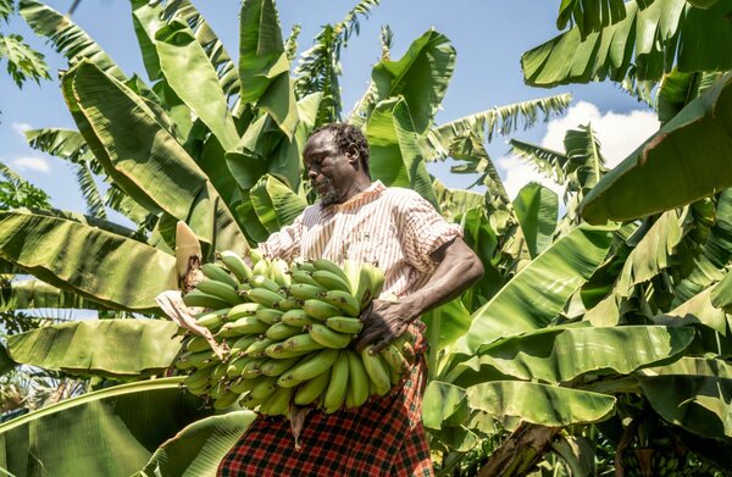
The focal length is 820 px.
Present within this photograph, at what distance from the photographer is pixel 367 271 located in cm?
228

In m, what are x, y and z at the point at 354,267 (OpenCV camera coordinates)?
(-0.03, 0.08, 2.33)

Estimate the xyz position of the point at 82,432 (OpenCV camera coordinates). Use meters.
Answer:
(-1.46, 1.00, 4.25)

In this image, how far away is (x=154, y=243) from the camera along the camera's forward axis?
22.7 feet

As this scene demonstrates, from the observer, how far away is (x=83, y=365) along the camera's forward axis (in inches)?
201

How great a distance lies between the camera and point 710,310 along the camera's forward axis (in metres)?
5.48

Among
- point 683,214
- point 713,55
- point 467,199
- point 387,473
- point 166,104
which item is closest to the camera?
point 387,473

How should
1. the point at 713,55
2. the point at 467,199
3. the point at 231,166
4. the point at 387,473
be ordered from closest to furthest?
the point at 387,473, the point at 713,55, the point at 231,166, the point at 467,199

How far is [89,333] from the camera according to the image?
5246mm

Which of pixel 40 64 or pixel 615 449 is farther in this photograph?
pixel 615 449

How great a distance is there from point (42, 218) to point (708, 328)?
14.5 feet

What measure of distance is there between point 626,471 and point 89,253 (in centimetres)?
494

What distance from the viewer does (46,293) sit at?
6980 mm

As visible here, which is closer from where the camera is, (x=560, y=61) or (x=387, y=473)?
(x=387, y=473)

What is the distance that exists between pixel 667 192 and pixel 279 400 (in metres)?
1.82

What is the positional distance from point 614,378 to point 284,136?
323 centimetres

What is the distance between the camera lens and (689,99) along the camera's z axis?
4793 millimetres

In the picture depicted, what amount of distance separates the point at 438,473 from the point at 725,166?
3285mm

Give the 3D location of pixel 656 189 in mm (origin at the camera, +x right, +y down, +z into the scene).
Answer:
(1138, -191, 3223)

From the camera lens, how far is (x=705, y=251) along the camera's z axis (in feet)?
19.5

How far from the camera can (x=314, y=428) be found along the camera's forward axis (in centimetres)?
245

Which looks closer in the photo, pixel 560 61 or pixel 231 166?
pixel 560 61

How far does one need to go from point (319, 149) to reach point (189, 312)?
0.69 metres
